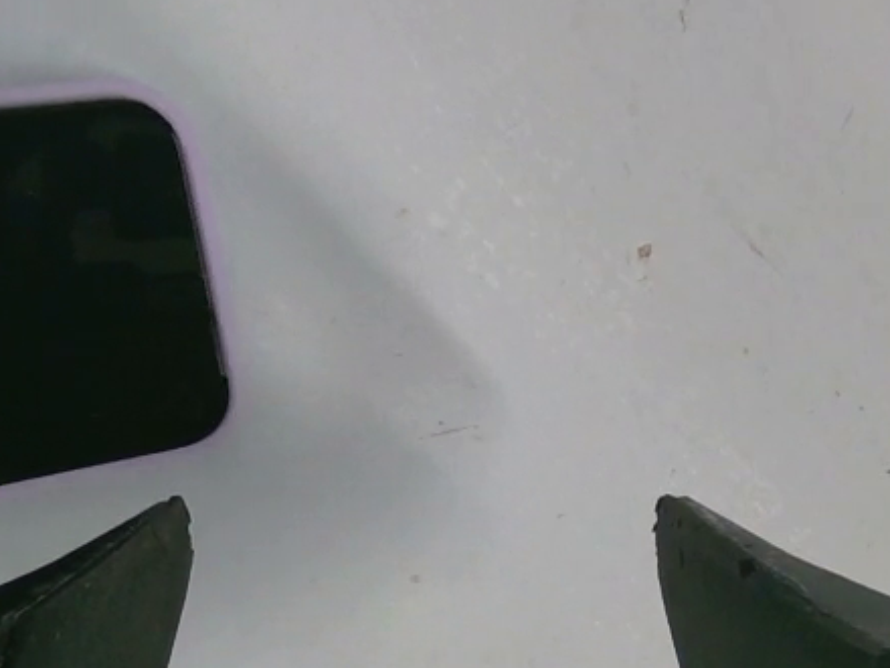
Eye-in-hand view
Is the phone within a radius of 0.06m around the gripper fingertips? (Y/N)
N

